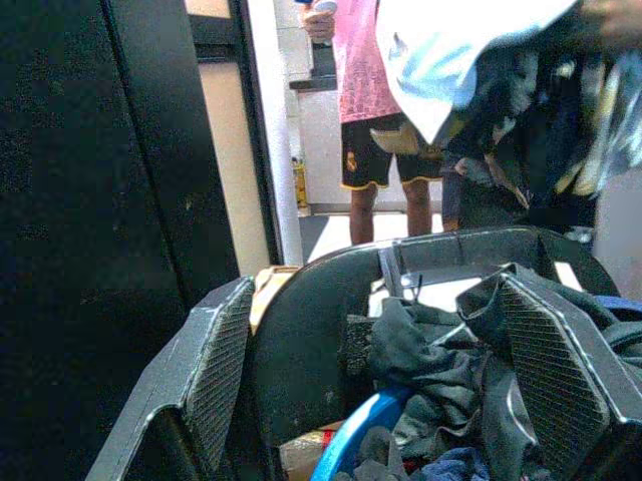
Could you figure out which of the spot at pixel column 202, row 230 and the spot at pixel column 50, row 259 is farther away?

spot at pixel column 202, row 230

What depth does the camera see the spot at pixel column 397, row 315 at? In m, please. A rough figure will do. Just the number.

0.30

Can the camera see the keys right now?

no

